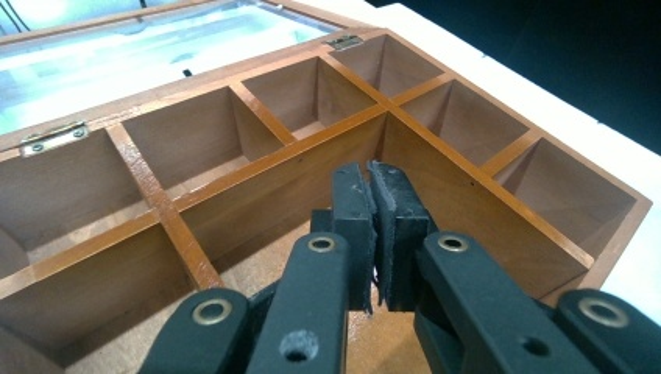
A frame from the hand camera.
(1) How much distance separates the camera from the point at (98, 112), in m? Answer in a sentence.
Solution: From the viewpoint of this photo, the point at (98, 112) is 0.166m away.
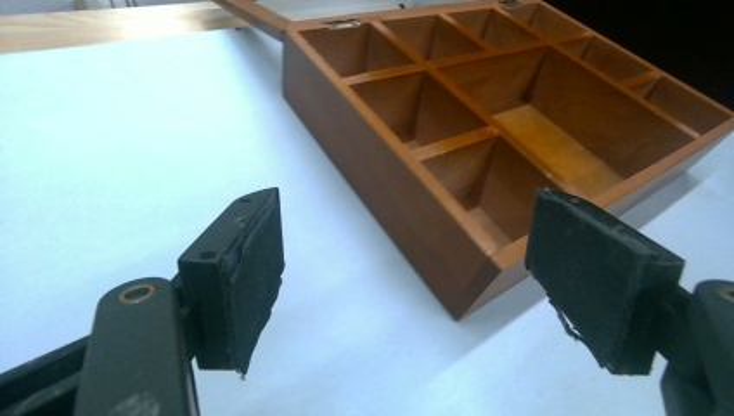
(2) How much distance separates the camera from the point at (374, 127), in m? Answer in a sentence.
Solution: From the viewpoint of this photo, the point at (374, 127) is 0.185m away.
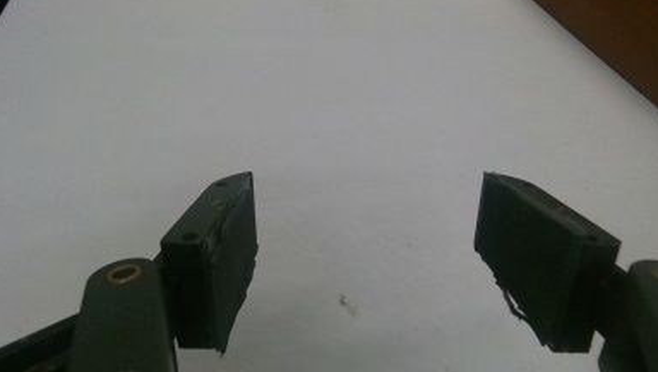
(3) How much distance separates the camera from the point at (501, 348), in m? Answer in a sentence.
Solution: From the viewpoint of this photo, the point at (501, 348) is 0.128m away.
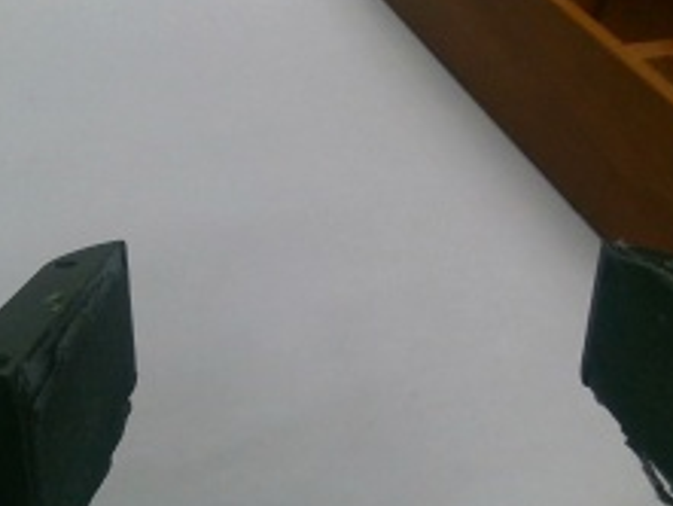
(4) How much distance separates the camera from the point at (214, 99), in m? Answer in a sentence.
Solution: From the viewpoint of this photo, the point at (214, 99) is 0.242m away.
